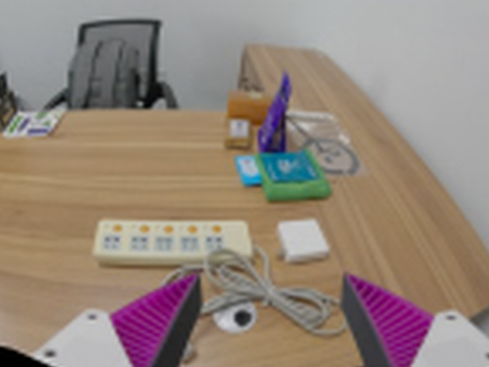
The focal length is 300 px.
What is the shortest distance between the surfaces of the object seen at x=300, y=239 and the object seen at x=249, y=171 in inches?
5 in
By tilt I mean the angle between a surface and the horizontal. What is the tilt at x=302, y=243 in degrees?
1 degree
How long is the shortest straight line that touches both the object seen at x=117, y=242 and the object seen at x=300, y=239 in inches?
2 in
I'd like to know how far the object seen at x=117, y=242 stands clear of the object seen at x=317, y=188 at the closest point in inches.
4 in
